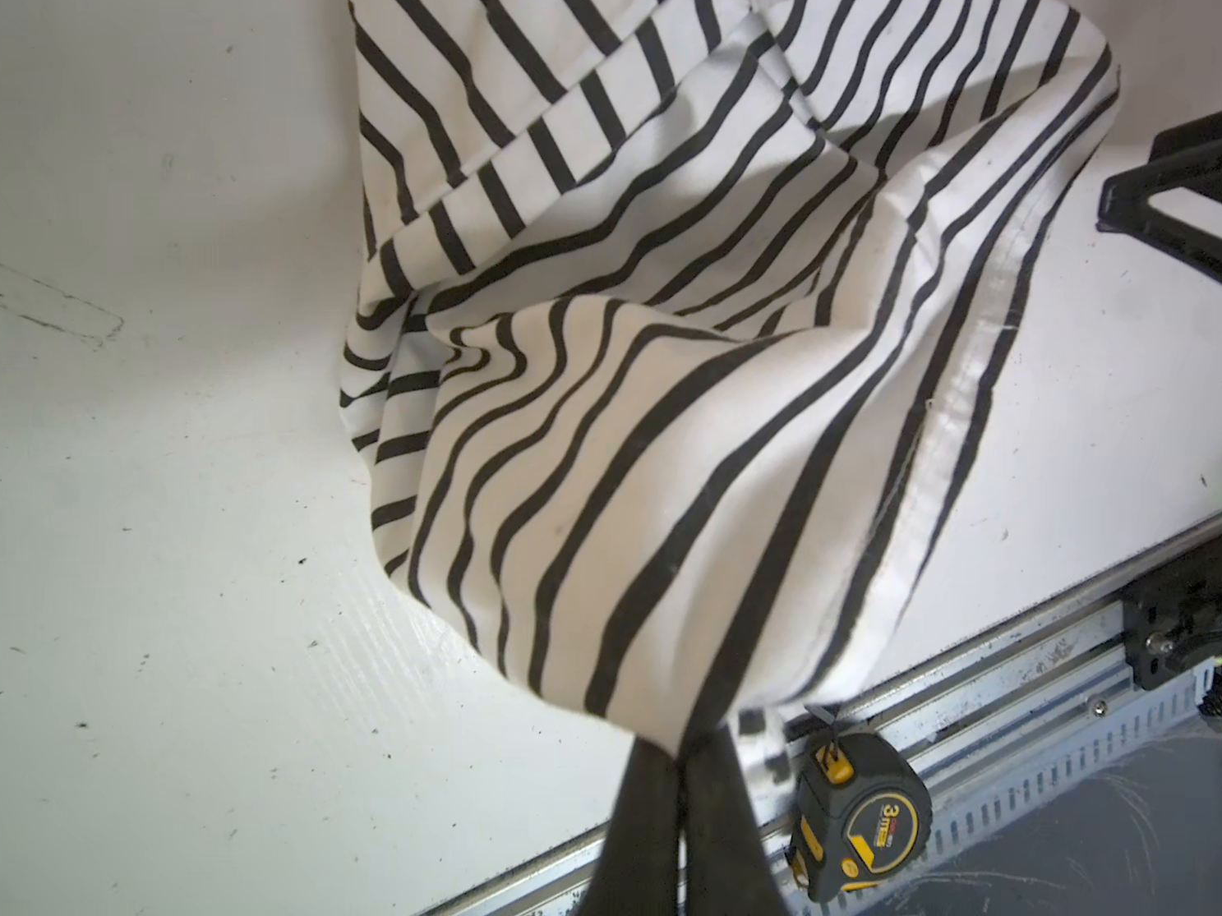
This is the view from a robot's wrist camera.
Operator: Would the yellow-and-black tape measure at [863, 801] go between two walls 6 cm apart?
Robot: No.
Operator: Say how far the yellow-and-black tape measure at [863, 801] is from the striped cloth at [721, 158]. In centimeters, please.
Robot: 27.6 cm.
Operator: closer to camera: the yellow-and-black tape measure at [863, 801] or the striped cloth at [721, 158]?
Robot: The striped cloth.
